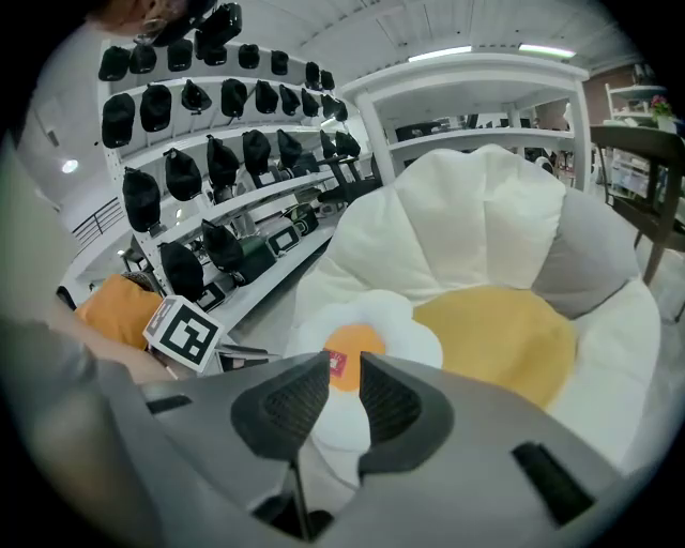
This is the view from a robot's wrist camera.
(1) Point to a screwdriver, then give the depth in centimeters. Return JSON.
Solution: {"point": null, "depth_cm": null}
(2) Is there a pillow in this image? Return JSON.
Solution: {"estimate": true}
